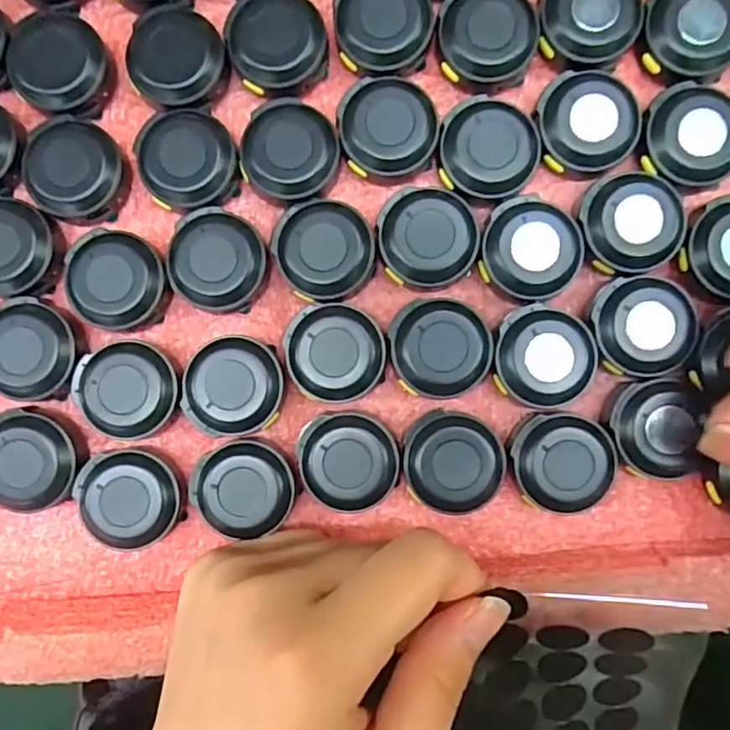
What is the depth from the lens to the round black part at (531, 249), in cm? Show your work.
Edge pixels: (480, 249), (584, 249)
Actual size parallel to the image plane: about 3.1 cm
Apparent size = 584 - 480 = 104 px
Focal length: about 600 px
Depth = focal length * actual size / apparent size = 600 * 3.1 / 104 = 17.9 cm
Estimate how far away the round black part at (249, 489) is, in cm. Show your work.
Edge pixels: (188, 489), (296, 489)
Actual size parallel to the image plane: about 3.2 cm
Apparent size = 296 - 188 = 108 px
Depth = focal length * actual size / apparent size = 600 * 3.2 / 108 = 17.8 cm
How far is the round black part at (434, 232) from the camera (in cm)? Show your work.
Edge pixels: (377, 238), (480, 238)
Actual size parallel to the image plane: about 3.1 cm
Apparent size = 480 - 377 = 103 px
Depth = focal length * actual size / apparent size = 600 * 3.1 / 103 = 18.1 cm
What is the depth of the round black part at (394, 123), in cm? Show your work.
Edge pixels: (386, 77), (386, 183)
Actual size parallel to the image plane: about 3.1 cm
Apparent size = 183 - 77 = 106 px
Depth = focal length * actual size / apparent size = 600 * 3.1 / 106 = 17.5 cm
